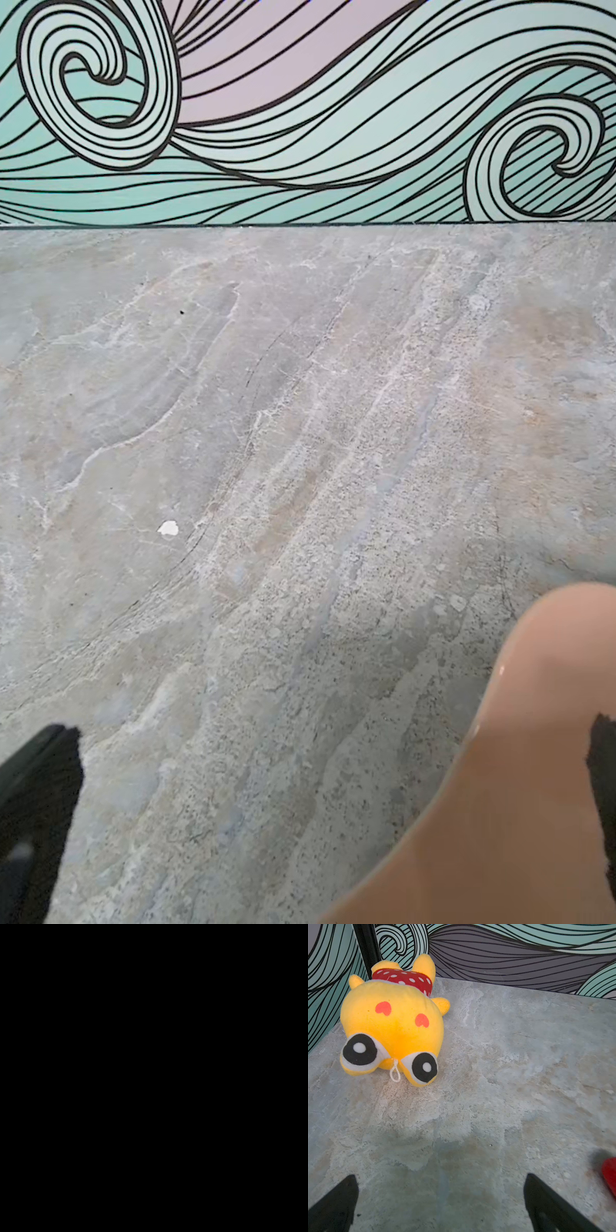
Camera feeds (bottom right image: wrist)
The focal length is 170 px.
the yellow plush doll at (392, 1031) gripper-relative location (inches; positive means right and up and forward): [-1.8, +2.1, +4.2]
